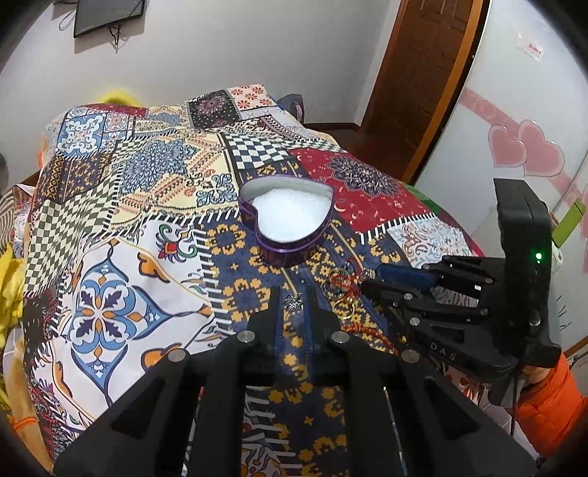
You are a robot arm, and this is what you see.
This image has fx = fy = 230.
distance from the small flower-shaped charm seen at <293, 303> to the patchwork bedspread seen at <143, 262> is roughly 13 cm
The width of the purple heart-shaped jewelry box seen at <278, 254> is 9 cm.
The distance from the camera to the small flower-shaped charm seen at <293, 303> comes out to 18 cm.
